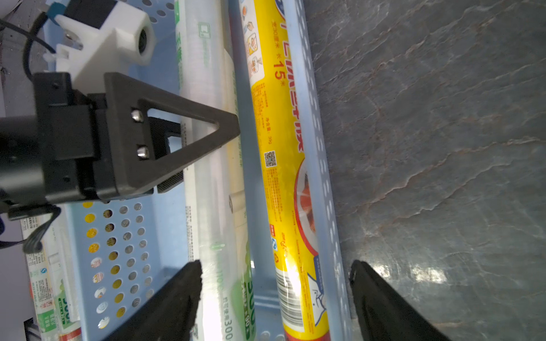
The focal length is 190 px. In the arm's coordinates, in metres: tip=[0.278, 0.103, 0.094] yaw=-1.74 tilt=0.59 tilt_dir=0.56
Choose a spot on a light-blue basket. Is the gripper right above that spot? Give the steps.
Light-blue basket: at (150, 246)
Going straight down, the gripper lands at: (297, 245)
Offset right in the image ≈ -0.207 m
Offset up in the image ≈ -0.053 m
Image right, in the arm's axes = (cos(yaw), sin(yaw)) = (cos(-1.74), sin(-1.74)) = (-0.168, -0.986)
Image up, in the arm's axes = (-sin(yaw), cos(yaw)) = (0.986, -0.168)
Move = offset right × image right + offset up × image up = -0.207 × (-0.168, -0.986) + (-0.053) × (0.986, -0.168) = (-0.017, 0.213) m
Target = tip + move = (0.278, 0.103) + (-0.017, 0.213) = (0.261, 0.316) m
Distance to move = √((-0.017)² + 0.213²) = 0.214 m
Lined up (within 0.02 m)? 0.214 ≥ 0.02, so no
